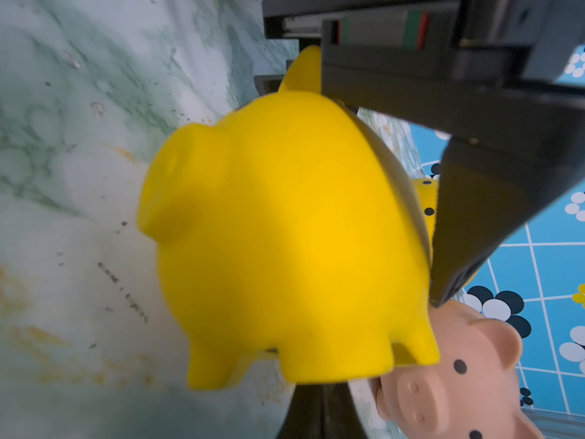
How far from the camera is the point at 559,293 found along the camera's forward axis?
47.0 cm

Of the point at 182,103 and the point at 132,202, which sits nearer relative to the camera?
the point at 132,202

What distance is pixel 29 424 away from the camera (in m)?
0.080

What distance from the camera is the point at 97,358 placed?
0.308ft

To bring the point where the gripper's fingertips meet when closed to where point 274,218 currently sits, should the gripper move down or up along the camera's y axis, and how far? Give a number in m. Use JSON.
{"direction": "up", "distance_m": 0.049}

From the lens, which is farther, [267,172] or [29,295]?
[29,295]

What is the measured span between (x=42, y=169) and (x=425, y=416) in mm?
230

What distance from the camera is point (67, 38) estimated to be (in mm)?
110

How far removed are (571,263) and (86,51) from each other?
75.2cm

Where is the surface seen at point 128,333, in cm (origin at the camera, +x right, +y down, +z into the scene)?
(-6.3, 4.1, 10.2)

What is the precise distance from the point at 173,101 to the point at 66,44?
0.042 meters

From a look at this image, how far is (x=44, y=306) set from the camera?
0.088 meters

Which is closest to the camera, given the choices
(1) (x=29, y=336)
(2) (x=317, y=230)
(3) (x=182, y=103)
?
(2) (x=317, y=230)

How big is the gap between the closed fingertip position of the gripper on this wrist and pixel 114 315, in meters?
0.078

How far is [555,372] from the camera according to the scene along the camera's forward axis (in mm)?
503

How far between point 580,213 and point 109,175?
2.332 ft

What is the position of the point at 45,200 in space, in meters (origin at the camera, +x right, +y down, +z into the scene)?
(-0.086, -0.006, 0.094)

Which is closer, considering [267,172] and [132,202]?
[267,172]

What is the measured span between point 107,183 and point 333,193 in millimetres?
98

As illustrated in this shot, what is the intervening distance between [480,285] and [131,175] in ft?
2.311

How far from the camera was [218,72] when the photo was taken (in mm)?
169

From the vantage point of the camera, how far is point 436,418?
15.0 cm

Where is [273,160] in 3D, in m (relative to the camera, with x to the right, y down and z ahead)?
(-0.004, -0.014, 0.064)

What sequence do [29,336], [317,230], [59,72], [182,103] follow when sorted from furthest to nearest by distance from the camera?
[182,103] > [59,72] > [29,336] > [317,230]

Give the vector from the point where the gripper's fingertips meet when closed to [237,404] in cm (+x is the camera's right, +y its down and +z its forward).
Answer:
(-3.5, 3.7, 3.0)

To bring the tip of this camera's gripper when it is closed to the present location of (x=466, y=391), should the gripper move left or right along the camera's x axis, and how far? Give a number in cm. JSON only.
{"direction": "right", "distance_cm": 10.3}

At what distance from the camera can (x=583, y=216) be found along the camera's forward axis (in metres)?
0.424
